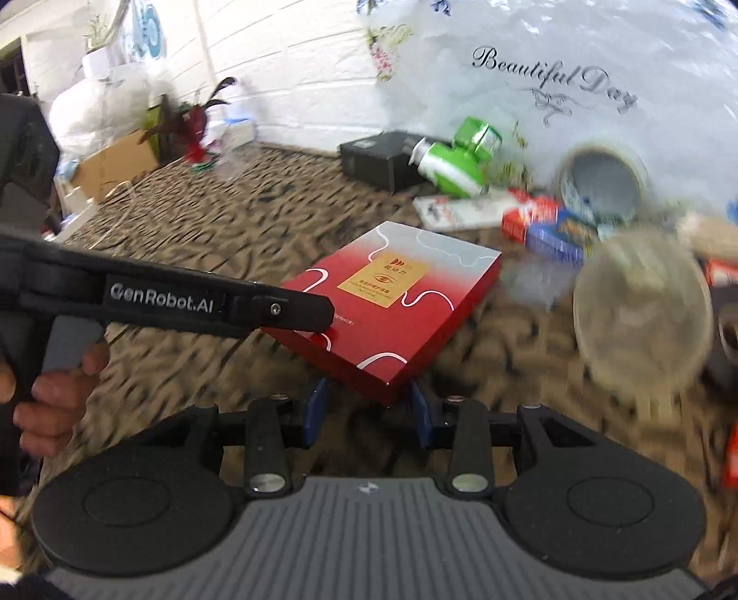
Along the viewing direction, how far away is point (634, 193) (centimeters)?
23.1cm.

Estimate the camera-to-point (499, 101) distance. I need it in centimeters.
29.6cm.

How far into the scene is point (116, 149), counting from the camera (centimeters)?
70.2cm.

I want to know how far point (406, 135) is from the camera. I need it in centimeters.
40.0cm.

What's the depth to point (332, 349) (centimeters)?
14.5cm.

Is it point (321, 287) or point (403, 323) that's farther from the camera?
Point (321, 287).

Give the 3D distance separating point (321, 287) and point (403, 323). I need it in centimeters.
5.2cm.

